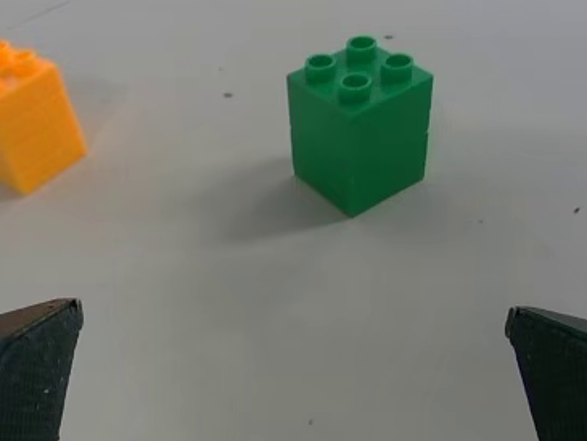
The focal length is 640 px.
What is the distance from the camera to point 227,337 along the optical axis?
17.4 centimetres

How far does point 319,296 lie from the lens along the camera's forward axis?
0.183 m

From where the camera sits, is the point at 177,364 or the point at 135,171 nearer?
the point at 177,364

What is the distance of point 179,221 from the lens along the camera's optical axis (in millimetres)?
218

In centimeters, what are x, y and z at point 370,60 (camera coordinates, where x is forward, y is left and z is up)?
(21.2, -2.4, 5.1)

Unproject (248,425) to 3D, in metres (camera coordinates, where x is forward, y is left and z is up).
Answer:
(0.149, 0.011, -0.050)

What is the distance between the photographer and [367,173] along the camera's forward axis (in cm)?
20.7

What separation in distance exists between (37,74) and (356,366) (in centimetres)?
15.9

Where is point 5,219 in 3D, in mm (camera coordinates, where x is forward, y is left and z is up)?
(229, 106, 0)

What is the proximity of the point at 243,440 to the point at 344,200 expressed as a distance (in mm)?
90

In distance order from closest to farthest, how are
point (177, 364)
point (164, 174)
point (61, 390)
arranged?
1. point (61, 390)
2. point (177, 364)
3. point (164, 174)

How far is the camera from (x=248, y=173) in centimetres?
23.4

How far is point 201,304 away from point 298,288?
29mm

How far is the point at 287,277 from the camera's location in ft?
0.626

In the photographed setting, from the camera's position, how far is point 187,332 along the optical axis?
0.582ft

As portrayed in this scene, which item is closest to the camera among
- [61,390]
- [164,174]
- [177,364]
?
[61,390]

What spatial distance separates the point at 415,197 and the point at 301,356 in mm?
73

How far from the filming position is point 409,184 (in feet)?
0.717

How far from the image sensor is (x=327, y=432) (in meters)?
0.145

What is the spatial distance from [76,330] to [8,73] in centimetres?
17.0

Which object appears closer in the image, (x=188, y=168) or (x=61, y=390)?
(x=61, y=390)

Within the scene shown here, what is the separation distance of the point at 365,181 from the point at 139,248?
7.7 centimetres

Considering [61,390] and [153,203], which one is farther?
[153,203]
